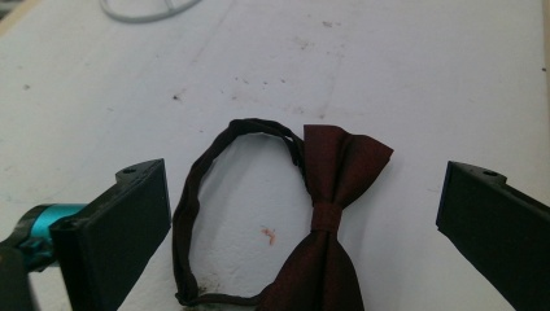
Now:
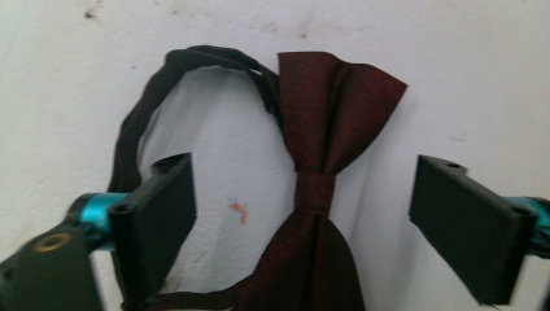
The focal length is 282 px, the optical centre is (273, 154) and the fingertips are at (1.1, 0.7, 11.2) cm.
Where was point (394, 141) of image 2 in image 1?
[386, 190]
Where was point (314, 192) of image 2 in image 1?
[326, 215]
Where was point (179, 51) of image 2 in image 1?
[238, 120]
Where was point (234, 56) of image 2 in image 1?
[274, 125]
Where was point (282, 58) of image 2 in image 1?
[306, 128]
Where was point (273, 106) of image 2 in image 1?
[298, 160]
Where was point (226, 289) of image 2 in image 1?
[253, 297]
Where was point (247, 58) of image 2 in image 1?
[283, 127]
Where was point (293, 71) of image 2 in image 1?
[314, 137]
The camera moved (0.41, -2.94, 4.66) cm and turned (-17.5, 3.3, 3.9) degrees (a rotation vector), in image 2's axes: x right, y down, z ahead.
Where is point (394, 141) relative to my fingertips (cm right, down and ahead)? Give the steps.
In image 1: (386, 190)
Lens distortion: small
With the camera's turn undone = (386, 190) rotated by (17.5, -3.3, -3.9) degrees = (368, 96)
Parallax in y = 96 - 141 = -45 px
Pixels from centre = 96 - 154 = -58 px
Depth = (focal length · move down - pixels from centre · move ahead) / parallax = (282 · (-2.94) - (-58) · 4.66) / (-45) = (-829.08 - (-270.28)) / (-45) = -558.8 / (-45) = 12.4 cm
Right of the camera = (x - centre x) · depth / focal length = (394 - 273) · 12.4 / 282 = 5.3 cm
Down from the camera = (y - centre y) · depth / focal length = (141 - 154) · 12.4 / 282 = -0.6 cm
Offset = (right, down, depth) - fingertips = (5.3, -0.6, 12.4) - (1.1, 0.7, 11.2) = (4.2, -1.3, 1.2) cm
Between the fingers? no
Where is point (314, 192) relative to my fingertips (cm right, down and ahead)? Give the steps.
In image 1: (326, 215)
Lens distortion: small
With the camera's turn undone = (326, 215) rotated by (17.5, -3.3, -3.9) degrees = (310, 125)
Parallax in y = 125 - 192 = -67 px
Pixels from centre = 125 - 154 = -29 px
Depth = (focal length · move down - pixels from centre · move ahead) / parallax = (282 · (-2.94) - (-29) · 4.66) / (-67) = (-829.08 - (-135.14)) / (-67) = -693.94 / (-67) = 10.4 cm
Right of the camera = (x - centre x) · depth / focal length = (314 - 273) · 10.4 / 282 = 1.5 cm
Down from the camera = (y - centre y) · depth / focal length = (192 - 154) · 10.4 / 282 = 1.4 cm
Offset = (right, down, depth) - fingertips = (1.5, 1.4, 10.4) - (1.1, 0.7, 11.2) = (0.4, 0.7, -0.8) cm
Between the fingers? yes
